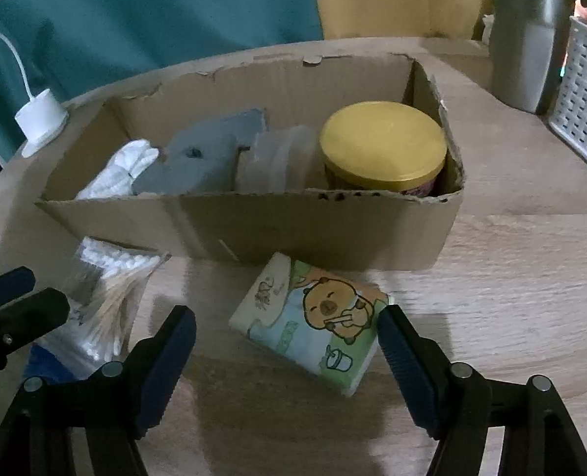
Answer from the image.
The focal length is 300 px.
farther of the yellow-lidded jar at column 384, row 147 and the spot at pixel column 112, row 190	The spot at pixel column 112, row 190
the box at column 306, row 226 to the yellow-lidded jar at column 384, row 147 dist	46 mm
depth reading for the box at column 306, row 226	126 mm
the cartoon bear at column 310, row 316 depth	125 mm
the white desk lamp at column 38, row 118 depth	350 mm
